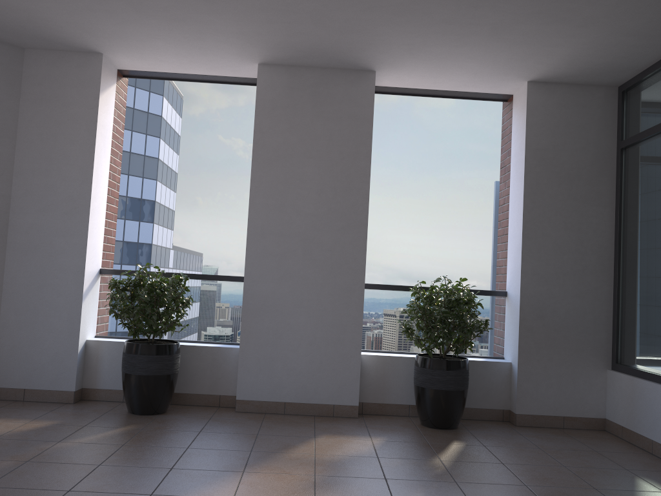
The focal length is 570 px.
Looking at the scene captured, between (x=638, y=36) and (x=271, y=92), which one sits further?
(x=271, y=92)

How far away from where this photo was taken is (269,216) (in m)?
4.76

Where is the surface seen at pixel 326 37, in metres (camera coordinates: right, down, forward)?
(-0.03, -1.56, 4.26)

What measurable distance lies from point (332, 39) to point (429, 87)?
4.13 ft

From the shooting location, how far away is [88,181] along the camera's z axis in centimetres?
474

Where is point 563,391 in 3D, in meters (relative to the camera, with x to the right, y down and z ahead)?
(1.92, 1.18, 4.73)

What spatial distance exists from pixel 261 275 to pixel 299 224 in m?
0.53

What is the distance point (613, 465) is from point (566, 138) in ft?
8.59

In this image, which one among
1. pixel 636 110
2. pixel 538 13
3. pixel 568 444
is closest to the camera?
pixel 538 13

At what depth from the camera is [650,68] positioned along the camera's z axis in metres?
4.43

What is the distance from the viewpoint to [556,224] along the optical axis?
15.8 ft

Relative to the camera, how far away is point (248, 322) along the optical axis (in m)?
4.70

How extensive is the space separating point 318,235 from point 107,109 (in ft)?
7.06

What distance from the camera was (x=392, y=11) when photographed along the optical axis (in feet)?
12.5

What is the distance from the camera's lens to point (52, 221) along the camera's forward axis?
471 centimetres

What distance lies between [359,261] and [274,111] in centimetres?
145

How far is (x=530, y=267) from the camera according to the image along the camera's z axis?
189 inches

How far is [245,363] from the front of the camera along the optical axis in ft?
15.4

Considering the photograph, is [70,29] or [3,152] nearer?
[70,29]

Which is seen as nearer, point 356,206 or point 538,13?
point 538,13

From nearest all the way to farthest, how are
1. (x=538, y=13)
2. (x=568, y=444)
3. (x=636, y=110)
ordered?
(x=538, y=13)
(x=568, y=444)
(x=636, y=110)

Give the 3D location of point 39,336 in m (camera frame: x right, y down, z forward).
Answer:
(-2.37, 0.72, 4.65)

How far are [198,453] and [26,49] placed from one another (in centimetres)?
364
